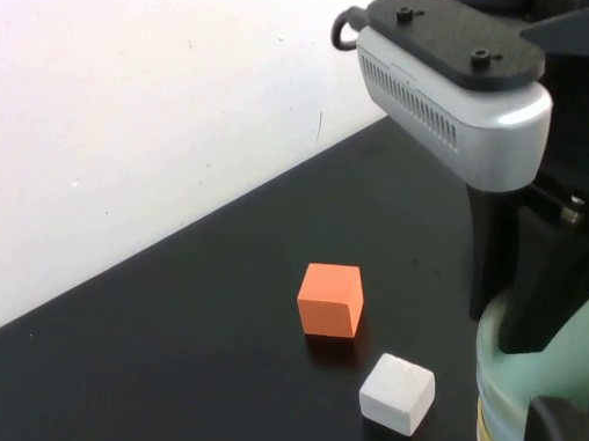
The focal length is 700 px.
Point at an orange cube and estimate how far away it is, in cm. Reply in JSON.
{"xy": [331, 300], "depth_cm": 46.7}
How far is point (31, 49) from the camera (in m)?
0.475
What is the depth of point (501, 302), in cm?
25.4
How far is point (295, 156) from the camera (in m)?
0.664
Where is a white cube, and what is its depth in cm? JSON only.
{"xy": [398, 391], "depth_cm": 41.8}
